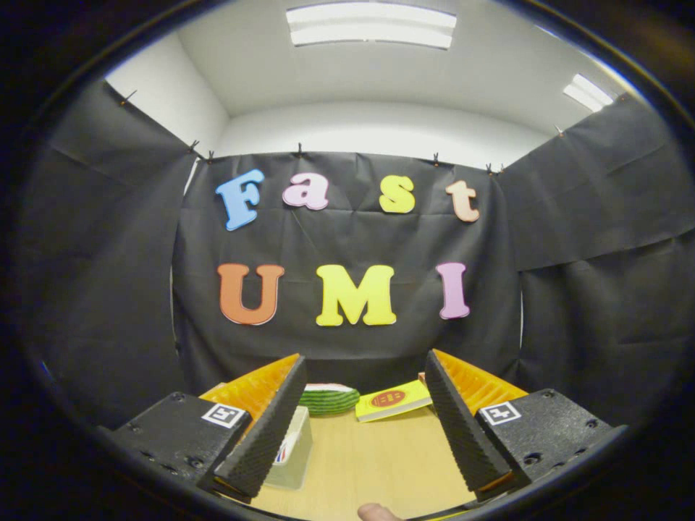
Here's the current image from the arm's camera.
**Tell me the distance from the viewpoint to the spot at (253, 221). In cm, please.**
Maybe 109.8 cm.

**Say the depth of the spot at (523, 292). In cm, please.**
Its depth is about 97.0 cm.

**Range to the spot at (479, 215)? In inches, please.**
The spot at (479, 215) sits about 43.8 in away.

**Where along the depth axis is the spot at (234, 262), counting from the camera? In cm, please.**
103.2 cm, roughly.

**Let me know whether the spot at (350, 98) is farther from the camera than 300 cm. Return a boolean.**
False

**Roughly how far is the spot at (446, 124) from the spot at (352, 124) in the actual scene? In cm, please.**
80.0 cm or so.

